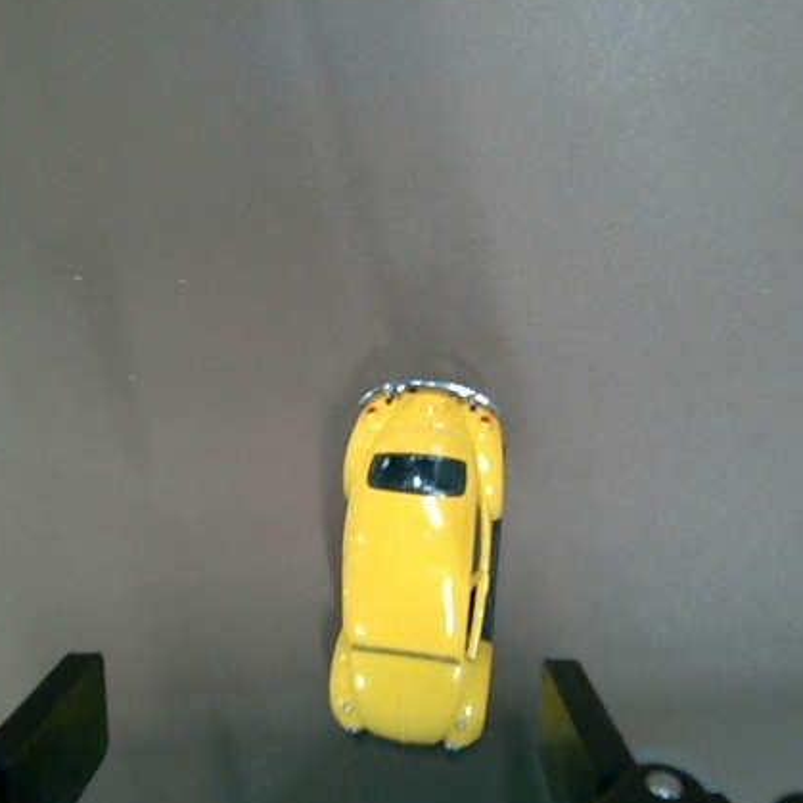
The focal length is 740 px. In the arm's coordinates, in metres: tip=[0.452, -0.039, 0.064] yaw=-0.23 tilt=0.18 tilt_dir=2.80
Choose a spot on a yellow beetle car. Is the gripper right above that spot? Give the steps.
Yellow beetle car: pixel (422, 458)
Where the gripper would land: (362, 611)
Error right in the image: about 0.016 m
Error up in the image: about 0.041 m
Image right, in the arm's axes = (cos(yaw), sin(yaw)) = (cos(-0.23), sin(-0.23)) = (0.974, -0.228)
Image up, in the arm's axes = (-sin(yaw), cos(yaw)) = (0.228, 0.974)
Move = error right * image right + error up * image up = 0.016 * (0.974, -0.228) + 0.041 * (0.228, 0.974) = (0.025, 0.036) m
Goal = tip + move = (0.452, -0.039) + (0.025, 0.036) = (0.477, -0.003) m
Length of the move = sqrt(0.025^2 + 0.036^2) = 0.044 m
Lined up (within 0.02 m)? 0.044 >= 0.02, so no
